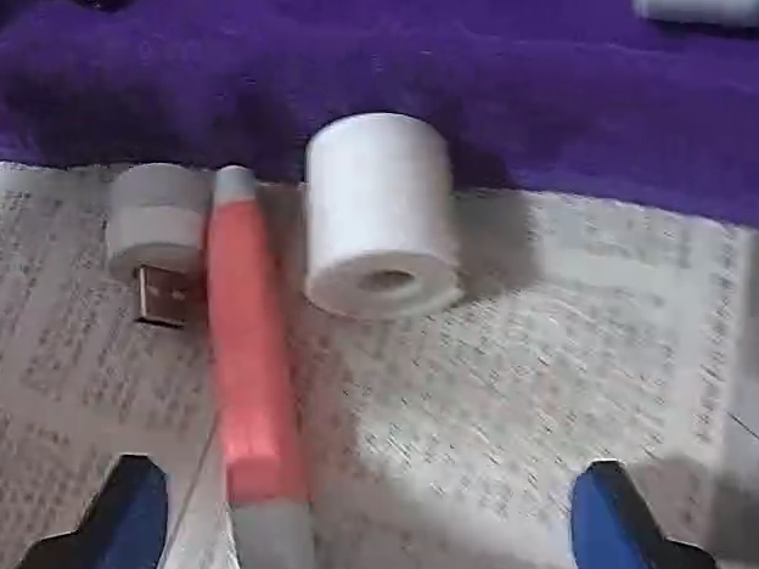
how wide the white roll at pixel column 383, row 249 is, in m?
0.027 metres
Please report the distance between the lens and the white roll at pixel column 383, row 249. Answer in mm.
129 millimetres
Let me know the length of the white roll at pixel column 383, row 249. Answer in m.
0.040 metres
